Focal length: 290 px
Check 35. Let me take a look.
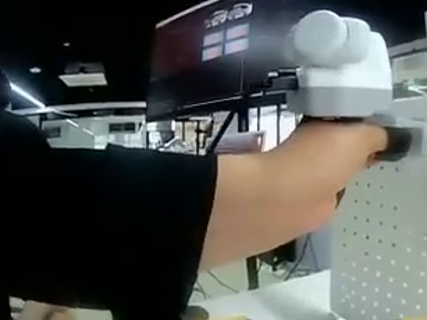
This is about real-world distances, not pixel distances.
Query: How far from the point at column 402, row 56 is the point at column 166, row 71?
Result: ~3690 millimeters
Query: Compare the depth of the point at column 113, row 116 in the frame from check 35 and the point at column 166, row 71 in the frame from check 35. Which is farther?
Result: The point at column 113, row 116 in the frame from check 35
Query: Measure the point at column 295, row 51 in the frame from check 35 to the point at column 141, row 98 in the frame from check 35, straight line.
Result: ~5978 millimeters
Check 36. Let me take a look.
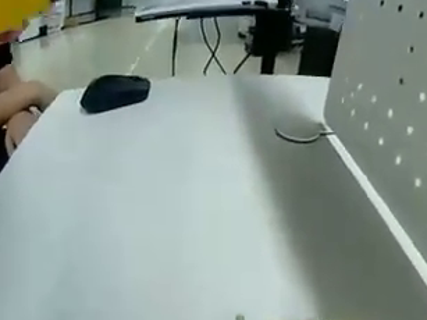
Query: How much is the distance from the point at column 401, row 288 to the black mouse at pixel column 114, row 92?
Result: ~377 millimeters
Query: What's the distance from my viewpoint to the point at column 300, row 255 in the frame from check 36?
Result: ~179 millimeters
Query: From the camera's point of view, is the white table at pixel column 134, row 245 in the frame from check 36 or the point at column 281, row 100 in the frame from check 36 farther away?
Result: The point at column 281, row 100 in the frame from check 36
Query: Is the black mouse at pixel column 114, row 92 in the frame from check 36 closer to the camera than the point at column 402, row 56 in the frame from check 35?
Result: Yes
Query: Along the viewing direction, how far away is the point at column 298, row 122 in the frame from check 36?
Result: ~326 millimeters
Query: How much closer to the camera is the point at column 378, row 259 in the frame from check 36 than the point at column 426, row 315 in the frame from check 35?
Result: 91 millimeters
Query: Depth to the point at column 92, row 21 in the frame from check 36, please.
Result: ~5578 millimeters
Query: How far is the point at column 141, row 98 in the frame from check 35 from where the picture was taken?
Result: ~5825 millimeters
